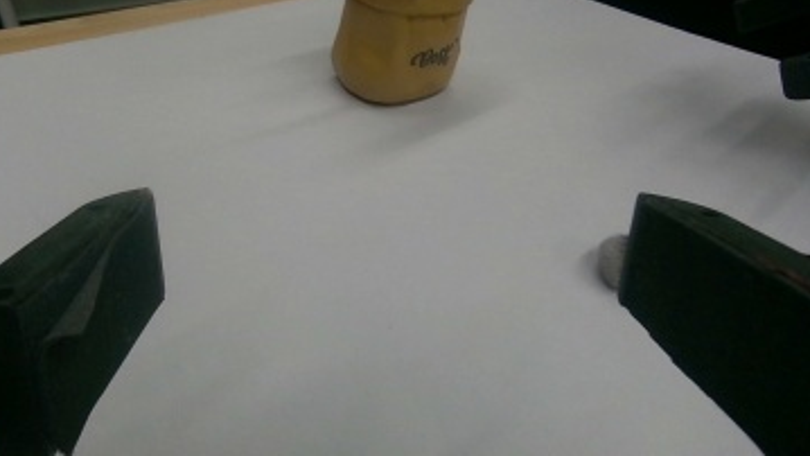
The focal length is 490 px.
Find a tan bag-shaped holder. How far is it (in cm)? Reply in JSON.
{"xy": [395, 53], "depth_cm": 29.0}
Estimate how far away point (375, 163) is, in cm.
26.8
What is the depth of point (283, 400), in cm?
16.1
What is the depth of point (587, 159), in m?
0.288
